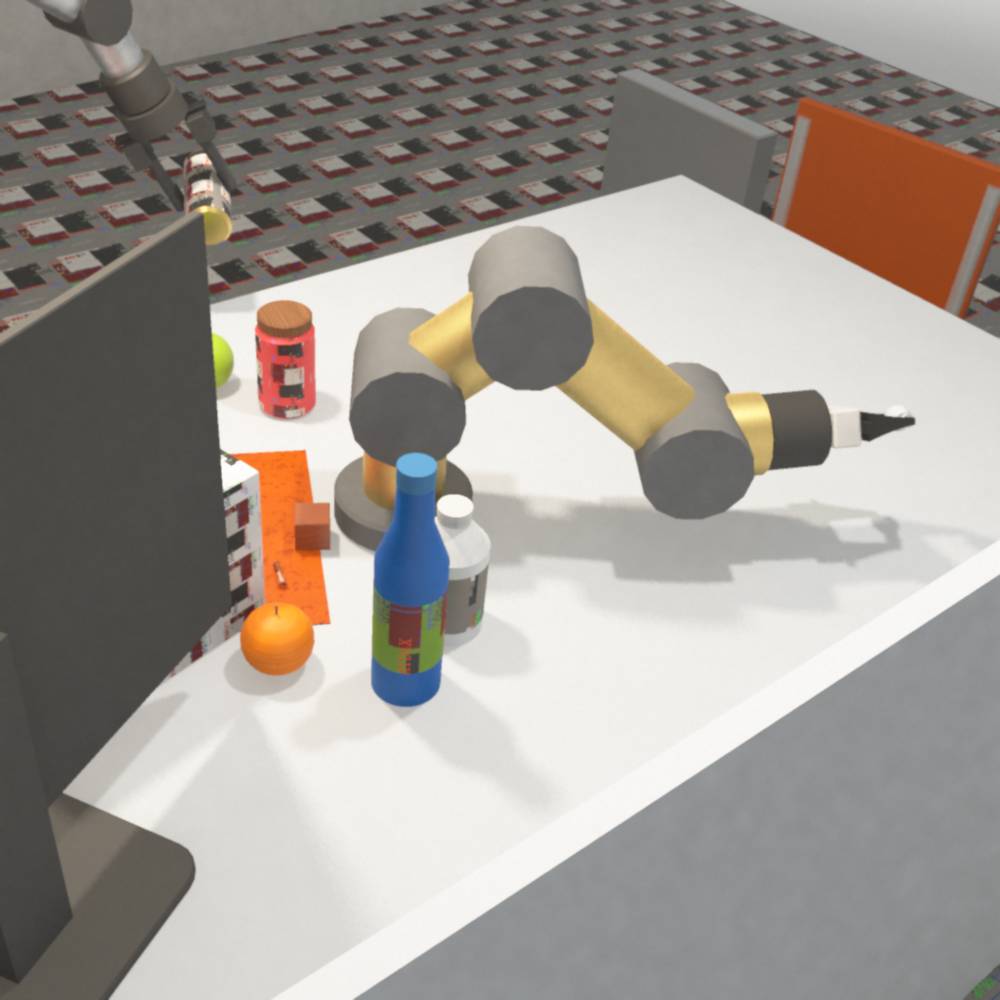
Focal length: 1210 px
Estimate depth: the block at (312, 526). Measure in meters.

Its depth is about 1.143 m.

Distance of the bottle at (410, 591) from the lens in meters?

I'd say 0.937 m.

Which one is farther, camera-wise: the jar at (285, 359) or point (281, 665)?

The jar at (285, 359) sits farther back.

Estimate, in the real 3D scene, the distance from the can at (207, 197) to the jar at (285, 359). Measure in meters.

approx 0.261 m

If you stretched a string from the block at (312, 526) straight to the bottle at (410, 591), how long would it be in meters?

About 0.236 m, straight-line.

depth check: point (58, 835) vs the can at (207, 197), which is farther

The can at (207, 197) is farther.

